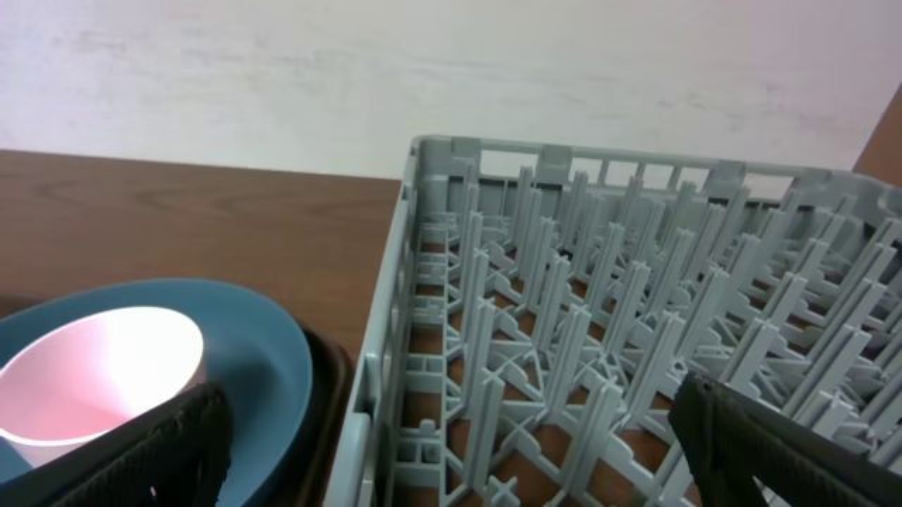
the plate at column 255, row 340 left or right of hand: left
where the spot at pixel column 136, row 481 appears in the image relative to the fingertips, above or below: below
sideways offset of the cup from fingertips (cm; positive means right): -16.2
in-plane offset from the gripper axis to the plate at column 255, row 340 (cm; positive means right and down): (-12.7, 10.7)
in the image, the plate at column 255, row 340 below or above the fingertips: above
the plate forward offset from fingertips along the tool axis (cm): 17.7
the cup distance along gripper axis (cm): 10.5
